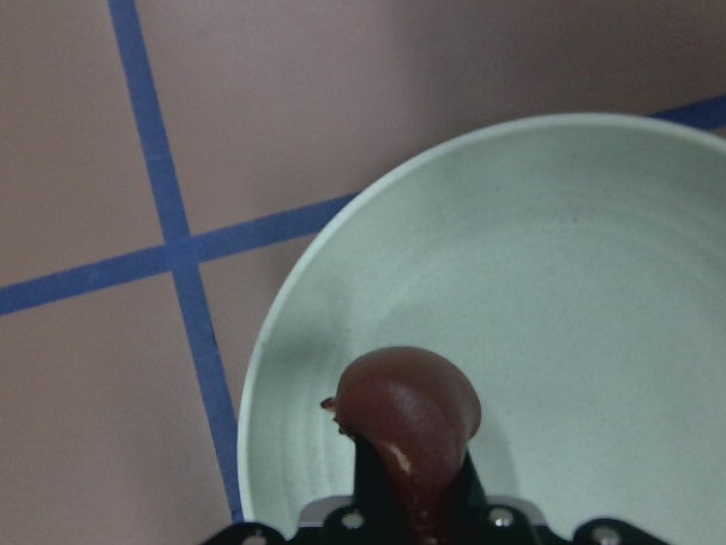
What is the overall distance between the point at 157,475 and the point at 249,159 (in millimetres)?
117

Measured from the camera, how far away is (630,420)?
17.8 centimetres

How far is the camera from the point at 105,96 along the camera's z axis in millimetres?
197

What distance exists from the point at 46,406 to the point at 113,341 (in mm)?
36

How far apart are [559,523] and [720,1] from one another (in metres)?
0.176

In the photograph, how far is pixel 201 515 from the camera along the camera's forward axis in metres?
0.197

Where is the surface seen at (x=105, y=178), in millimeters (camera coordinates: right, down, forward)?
(-92, -33, 198)

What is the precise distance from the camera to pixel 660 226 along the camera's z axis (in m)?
0.173

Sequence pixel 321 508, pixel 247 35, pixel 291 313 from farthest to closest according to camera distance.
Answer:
1. pixel 247 35
2. pixel 291 313
3. pixel 321 508

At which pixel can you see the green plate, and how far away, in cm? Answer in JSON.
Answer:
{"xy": [605, 274], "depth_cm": 17.7}

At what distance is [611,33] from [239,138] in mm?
128

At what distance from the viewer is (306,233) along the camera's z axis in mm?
190

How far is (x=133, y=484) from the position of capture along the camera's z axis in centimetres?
20.0

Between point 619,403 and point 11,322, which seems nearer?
point 619,403

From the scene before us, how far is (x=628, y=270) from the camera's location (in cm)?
17.7

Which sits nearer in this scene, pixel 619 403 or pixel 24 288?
pixel 619 403

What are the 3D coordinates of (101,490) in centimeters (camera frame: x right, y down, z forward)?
(-9.5, 7.9, 20.1)

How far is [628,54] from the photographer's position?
7.01 inches
